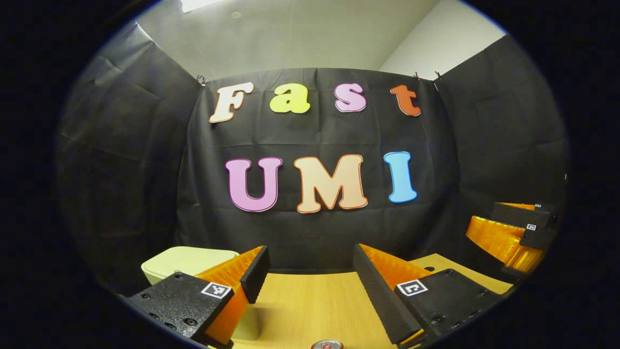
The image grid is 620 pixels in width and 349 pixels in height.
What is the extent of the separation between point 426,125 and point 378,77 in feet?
1.446

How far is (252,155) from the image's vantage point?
81.5 cm

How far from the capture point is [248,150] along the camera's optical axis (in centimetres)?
81.9

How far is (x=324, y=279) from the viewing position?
0.580m

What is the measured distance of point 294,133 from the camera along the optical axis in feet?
2.726

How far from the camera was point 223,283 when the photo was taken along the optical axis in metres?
0.077

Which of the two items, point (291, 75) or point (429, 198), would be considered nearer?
point (429, 198)

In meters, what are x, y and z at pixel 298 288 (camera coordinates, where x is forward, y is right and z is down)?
(0.514, -0.046, 0.490)

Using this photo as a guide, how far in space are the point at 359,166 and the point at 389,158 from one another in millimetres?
164

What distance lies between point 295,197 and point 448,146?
2.781 ft

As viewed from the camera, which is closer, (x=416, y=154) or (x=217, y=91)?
(x=416, y=154)

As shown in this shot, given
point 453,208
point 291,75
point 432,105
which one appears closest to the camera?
point 453,208

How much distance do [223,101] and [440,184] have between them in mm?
1317

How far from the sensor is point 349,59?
155.9 centimetres

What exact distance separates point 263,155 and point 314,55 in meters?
1.657

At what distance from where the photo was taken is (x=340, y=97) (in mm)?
846

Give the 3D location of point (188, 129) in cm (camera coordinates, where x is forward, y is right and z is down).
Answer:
(83.3, -75.2, -30.3)

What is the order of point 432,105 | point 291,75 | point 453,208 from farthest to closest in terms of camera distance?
point 291,75 → point 432,105 → point 453,208

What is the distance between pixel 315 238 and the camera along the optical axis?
0.768 m

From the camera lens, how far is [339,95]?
0.848 meters

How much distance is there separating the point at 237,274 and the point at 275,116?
870mm

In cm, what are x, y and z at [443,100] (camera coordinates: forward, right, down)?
(66.1, 76.1, -47.0)
